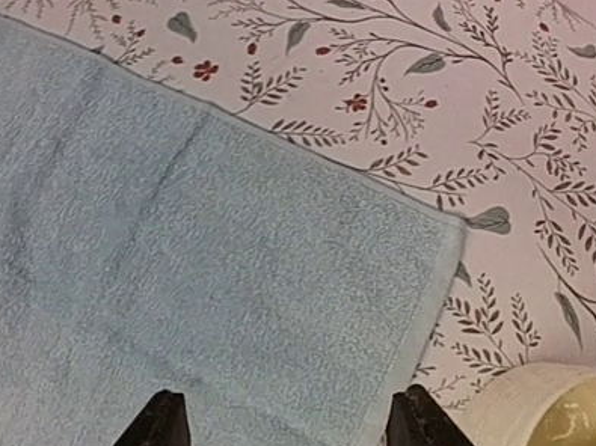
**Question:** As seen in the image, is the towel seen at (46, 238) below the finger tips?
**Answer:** No.

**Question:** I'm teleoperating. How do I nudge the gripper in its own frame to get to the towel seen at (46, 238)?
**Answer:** Move the gripper 6.1 in left, 3.9 in down and 7.7 in forward.

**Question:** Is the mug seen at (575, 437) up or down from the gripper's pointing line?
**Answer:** For pointing at the mug seen at (575, 437), the required vertical shift in the end effector's frame is down.

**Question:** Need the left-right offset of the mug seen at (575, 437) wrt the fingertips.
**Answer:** I'd say 6.7 in right.

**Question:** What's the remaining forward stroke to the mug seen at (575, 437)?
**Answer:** Roughly 3.0 in ahead of the tips.

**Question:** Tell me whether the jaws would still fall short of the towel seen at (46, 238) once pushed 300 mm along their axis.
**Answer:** no

